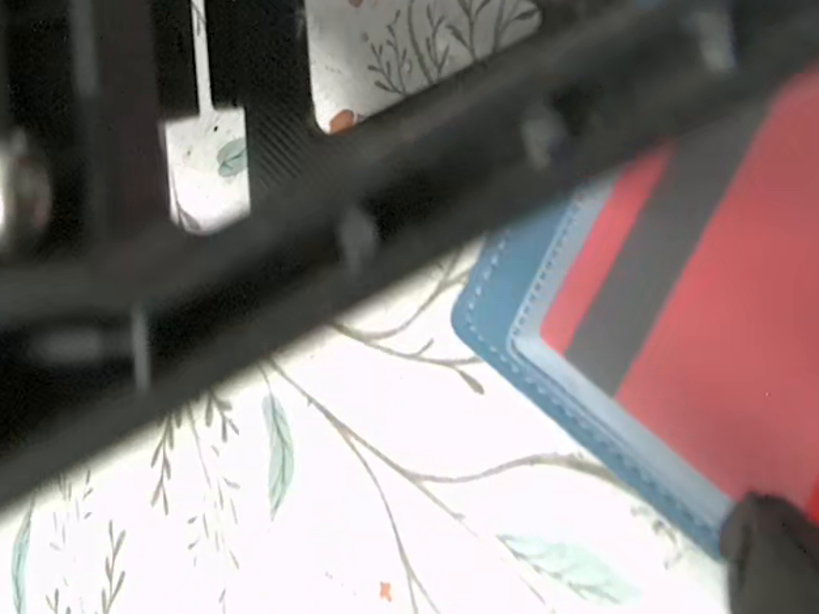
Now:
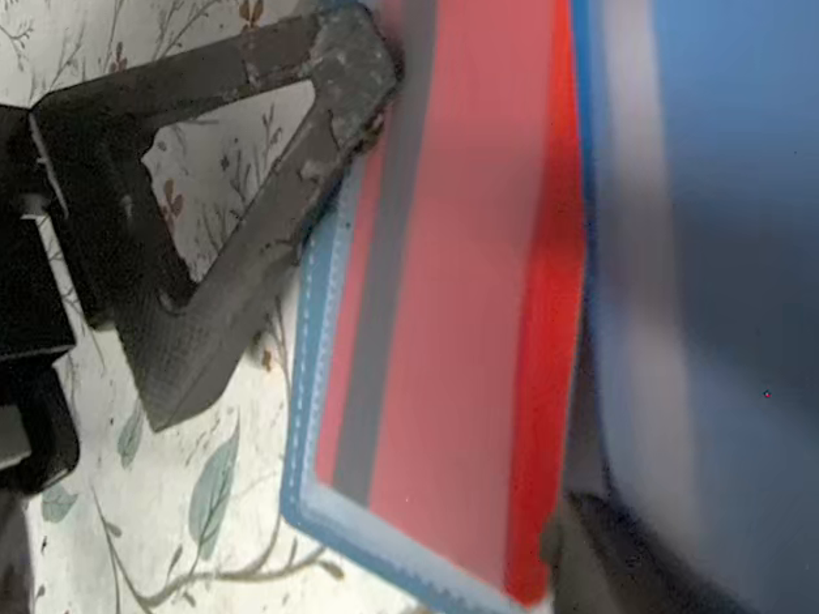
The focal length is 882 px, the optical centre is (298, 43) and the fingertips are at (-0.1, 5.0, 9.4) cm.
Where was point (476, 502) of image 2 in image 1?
[752, 458]
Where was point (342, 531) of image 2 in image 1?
[544, 378]
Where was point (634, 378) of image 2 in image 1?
out of view
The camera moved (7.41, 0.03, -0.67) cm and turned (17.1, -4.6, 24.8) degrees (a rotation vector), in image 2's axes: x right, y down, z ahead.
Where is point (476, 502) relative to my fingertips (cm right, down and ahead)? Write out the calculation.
In image 1: (752, 458)
Lens distortion: small
Corrected for the turn = (752, 458) rotated by (-17.1, 4.6, -24.8) degrees = (1169, 543)
Shift in x = 1169 − 476 = 693 px
Pixels from centre = 1169 − 298 = 871 px
Depth = (focal length × move right − pixels from centre × move ahead) ÷ shift = (882 × 7.41 − 871 × (-0.67)) ÷ 693 = (6535.62 − (-583.57)) ÷ 693 = 7119.19 ÷ 693 = 10.3 cm
Right of the camera ≈ 2.1 cm
Down from the camera ≈ 5.0 cm
From the fingertips = (right, down, depth) − fingertips = (2.1, 5.0, 10.3) − (-0.1, 5.0, 9.4) = (2.2, 0.0, 0.9) cm
Between the fingers? maybe
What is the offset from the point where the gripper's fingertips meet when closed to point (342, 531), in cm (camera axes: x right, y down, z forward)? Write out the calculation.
In image 1: (544, 378)
Lens distortion: small
Corrected for the turn = (544, 378) rotated by (-17.1, 4.6, -24.8) degrees = (873, 548)
Shift in x = 873 − 342 = 531 px
Pixels from centre = 873 − 298 = 575 px
Depth = (focal length × move right − pixels from centre × move ahead) ÷ shift = (882 × 7.41 − 575 × (-0.67)) ÷ 531 = (6535.62 − (-385.25)) ÷ 531 = 6920.87 ÷ 531 = 13.0 cm
Right of the camera ≈ 0.7 cm
Down from the camera ≈ 6.7 cm
From the fingertips = (right, down, depth) − fingertips = (0.7, 6.7, 13.0) − (-0.1, 5.0, 9.4) = (0.8, 1.7, 3.6) cm
Between the fingers? no
